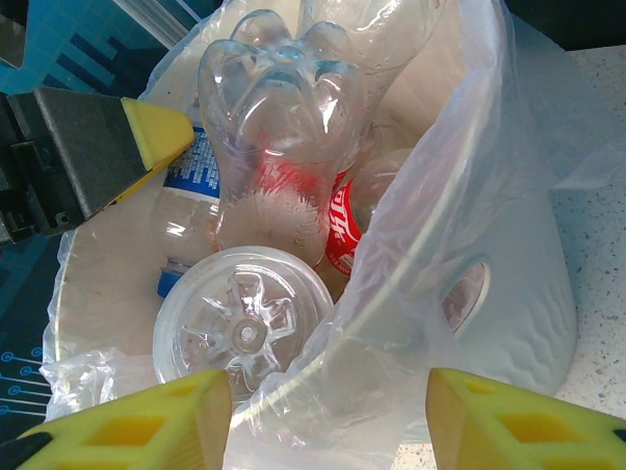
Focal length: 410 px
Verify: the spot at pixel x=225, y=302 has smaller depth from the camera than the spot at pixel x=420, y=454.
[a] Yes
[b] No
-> [a]
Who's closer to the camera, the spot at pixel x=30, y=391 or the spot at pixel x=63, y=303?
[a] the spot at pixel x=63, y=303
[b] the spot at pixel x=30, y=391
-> [a]
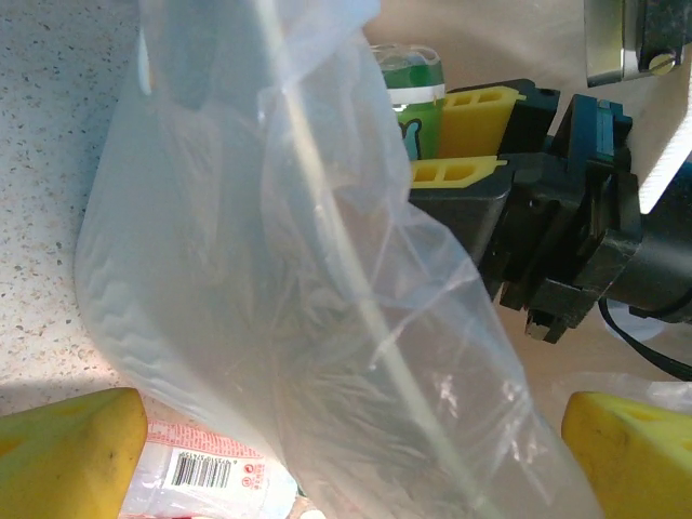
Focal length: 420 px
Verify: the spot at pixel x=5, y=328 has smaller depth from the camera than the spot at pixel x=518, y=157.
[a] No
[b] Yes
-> [a]
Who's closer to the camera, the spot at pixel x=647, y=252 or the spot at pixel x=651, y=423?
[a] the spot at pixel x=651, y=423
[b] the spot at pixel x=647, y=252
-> [a]
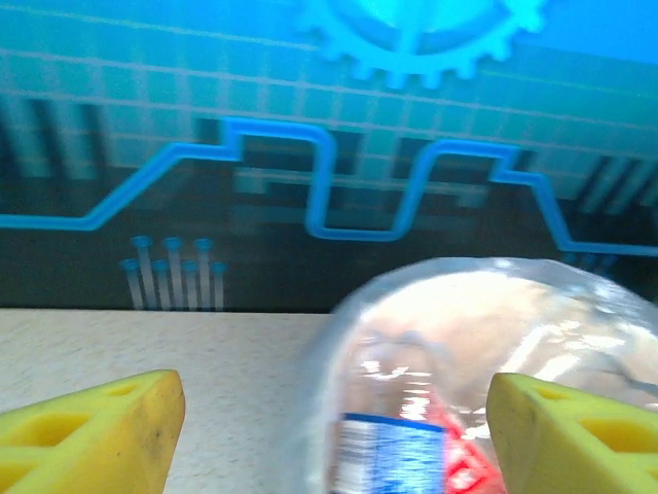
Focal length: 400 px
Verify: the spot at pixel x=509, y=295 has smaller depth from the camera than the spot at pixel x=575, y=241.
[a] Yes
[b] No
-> [a]
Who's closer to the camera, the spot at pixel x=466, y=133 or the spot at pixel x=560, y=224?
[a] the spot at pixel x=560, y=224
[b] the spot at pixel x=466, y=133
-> [b]
